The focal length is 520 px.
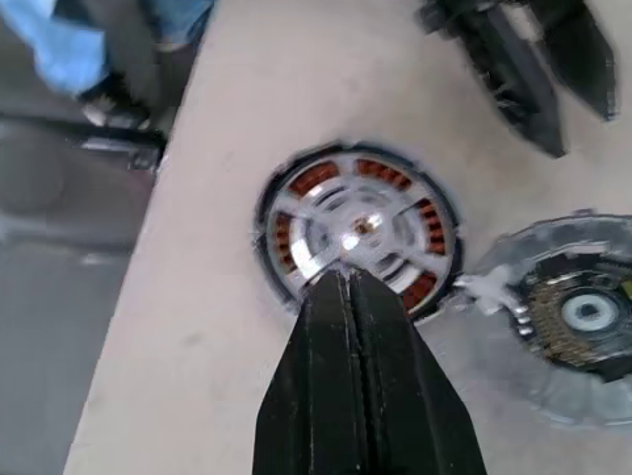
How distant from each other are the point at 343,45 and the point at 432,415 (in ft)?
0.898

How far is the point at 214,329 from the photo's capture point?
0.227m

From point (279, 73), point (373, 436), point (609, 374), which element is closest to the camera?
point (373, 436)

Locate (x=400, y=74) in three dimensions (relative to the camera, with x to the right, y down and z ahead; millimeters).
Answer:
(48, -94, 294)

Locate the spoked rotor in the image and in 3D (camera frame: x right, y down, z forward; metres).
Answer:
(360, 229), at (0.019, -0.004, 0.220)

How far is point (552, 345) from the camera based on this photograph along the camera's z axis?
0.183 metres

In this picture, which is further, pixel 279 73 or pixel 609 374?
pixel 279 73

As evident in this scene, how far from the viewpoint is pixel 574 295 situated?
0.599 feet

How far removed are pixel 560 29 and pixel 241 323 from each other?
194 mm

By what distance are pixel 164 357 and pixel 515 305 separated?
143 mm

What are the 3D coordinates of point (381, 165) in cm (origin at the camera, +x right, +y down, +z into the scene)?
(2.9, -3.3, 22.9)

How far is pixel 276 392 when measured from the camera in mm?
73

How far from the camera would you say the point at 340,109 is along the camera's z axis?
28.4cm

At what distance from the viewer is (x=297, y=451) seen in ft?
0.205

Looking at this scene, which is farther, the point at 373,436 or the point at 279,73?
the point at 279,73

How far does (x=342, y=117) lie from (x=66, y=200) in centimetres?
25.9

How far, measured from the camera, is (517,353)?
7.48 inches

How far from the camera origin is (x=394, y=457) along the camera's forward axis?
0.062m
